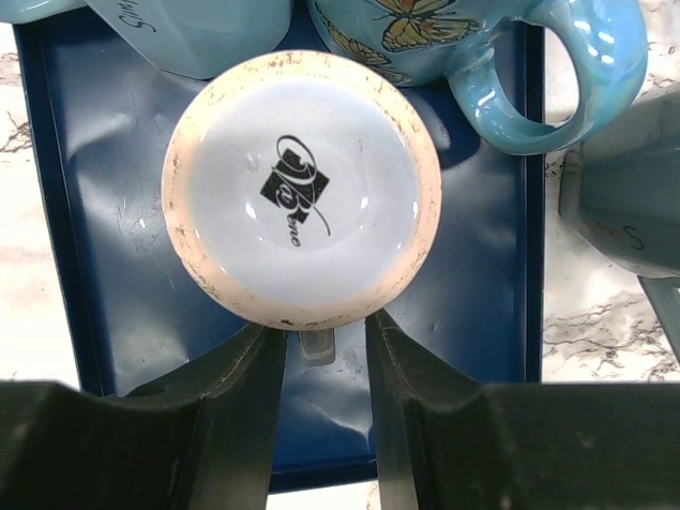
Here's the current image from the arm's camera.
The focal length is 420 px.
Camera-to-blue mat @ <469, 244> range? Around 20 cm.
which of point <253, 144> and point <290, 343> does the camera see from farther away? Point <290, 343>.
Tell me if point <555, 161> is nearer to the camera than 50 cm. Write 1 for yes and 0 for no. 1
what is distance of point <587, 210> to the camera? Around 18 cm.
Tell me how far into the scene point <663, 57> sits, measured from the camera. Around 20 cm.
